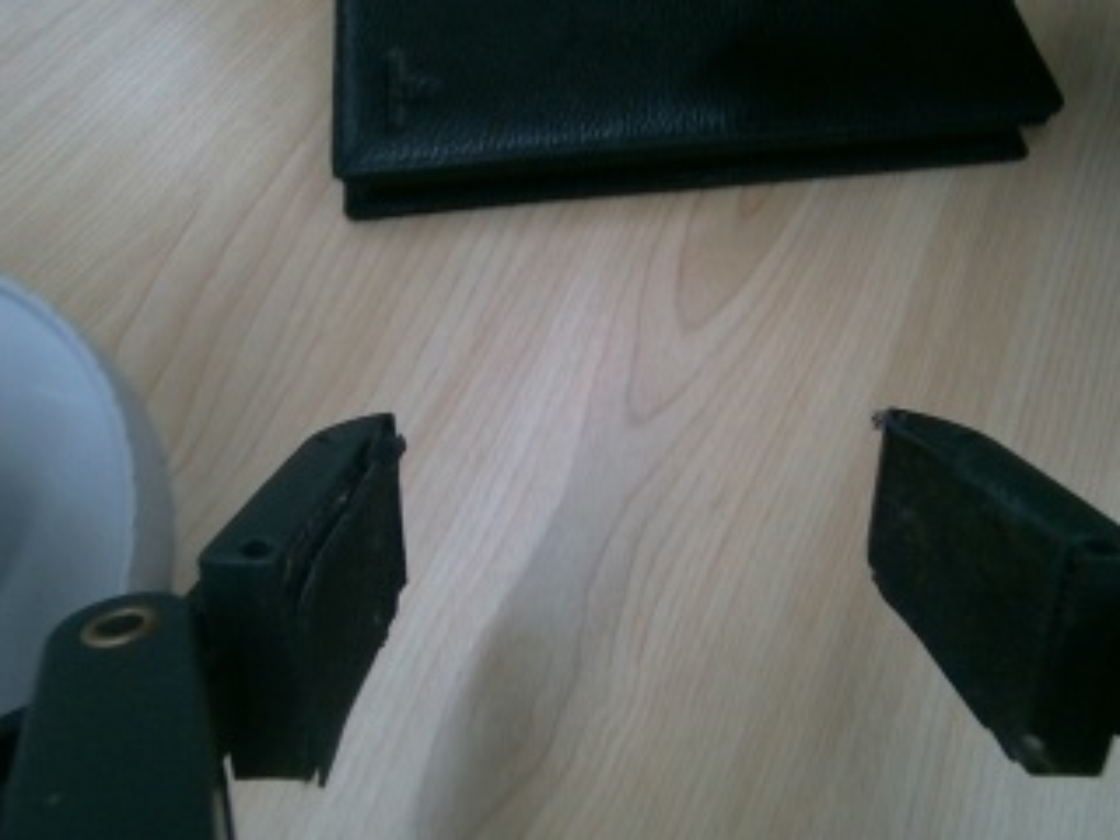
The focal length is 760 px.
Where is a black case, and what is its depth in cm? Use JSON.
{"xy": [516, 99], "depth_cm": 19.2}
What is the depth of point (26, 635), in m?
0.141
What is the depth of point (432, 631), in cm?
15.3
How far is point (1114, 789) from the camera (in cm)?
13.9
